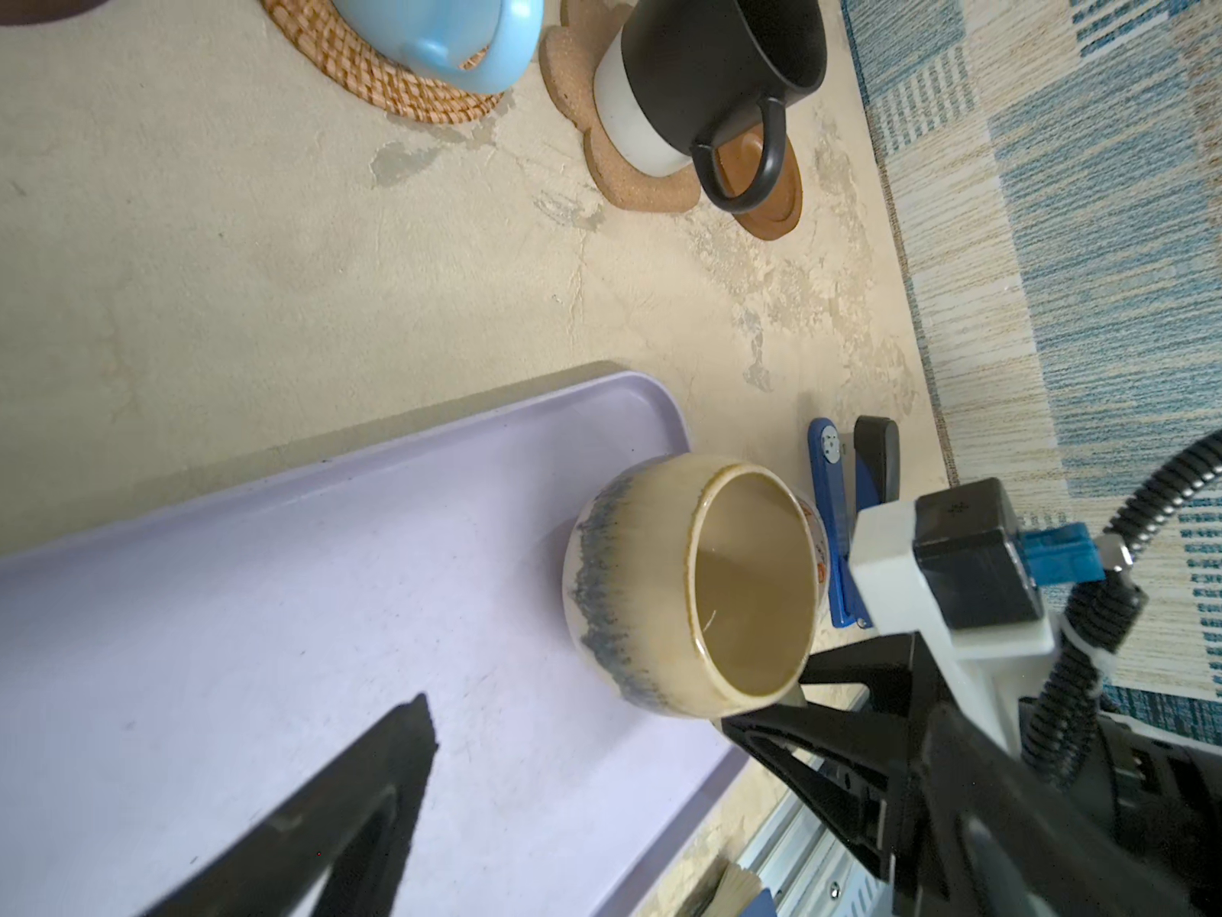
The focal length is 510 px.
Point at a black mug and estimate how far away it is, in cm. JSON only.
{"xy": [708, 68], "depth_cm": 23.8}
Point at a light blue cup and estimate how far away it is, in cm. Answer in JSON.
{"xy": [428, 36], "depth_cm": 19.6}
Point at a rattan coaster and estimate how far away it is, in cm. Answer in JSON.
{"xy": [428, 100], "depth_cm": 22.6}
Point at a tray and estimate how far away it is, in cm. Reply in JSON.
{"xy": [198, 644], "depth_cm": 15.6}
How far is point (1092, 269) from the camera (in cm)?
51.6
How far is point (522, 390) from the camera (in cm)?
24.4
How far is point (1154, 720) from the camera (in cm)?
56.8
